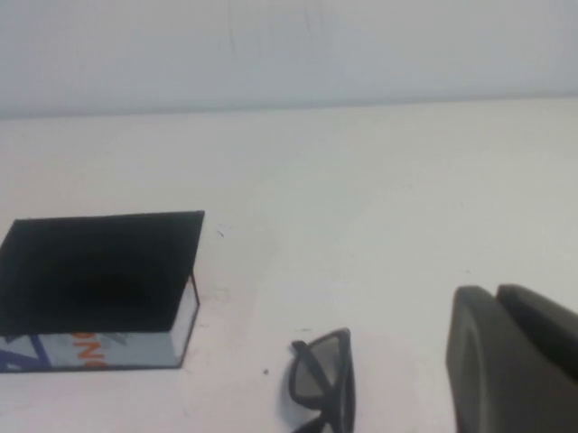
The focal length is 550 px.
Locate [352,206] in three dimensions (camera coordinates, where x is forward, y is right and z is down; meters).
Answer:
(0.551, 0.066, -0.022)

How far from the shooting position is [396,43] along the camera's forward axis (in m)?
0.651

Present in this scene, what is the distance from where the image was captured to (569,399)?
75 millimetres

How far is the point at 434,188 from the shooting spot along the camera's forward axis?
562 mm

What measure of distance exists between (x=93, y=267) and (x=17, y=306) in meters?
0.058

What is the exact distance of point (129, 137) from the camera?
2.389ft

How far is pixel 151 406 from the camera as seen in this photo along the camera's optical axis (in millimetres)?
370

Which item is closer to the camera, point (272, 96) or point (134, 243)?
point (134, 243)

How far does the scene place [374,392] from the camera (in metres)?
0.358

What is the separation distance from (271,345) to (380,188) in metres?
0.241

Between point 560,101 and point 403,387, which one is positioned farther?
point 560,101

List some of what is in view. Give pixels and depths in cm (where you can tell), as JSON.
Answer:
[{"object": "case", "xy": [100, 271], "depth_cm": 42.0}, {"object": "glasses", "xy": [324, 383]}]

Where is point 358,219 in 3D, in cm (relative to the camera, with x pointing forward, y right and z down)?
(53.0, 6.9, -0.8)

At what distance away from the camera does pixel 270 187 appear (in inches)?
23.56

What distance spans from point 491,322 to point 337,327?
321mm

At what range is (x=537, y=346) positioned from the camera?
9.3 centimetres

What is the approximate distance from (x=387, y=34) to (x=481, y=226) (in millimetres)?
275
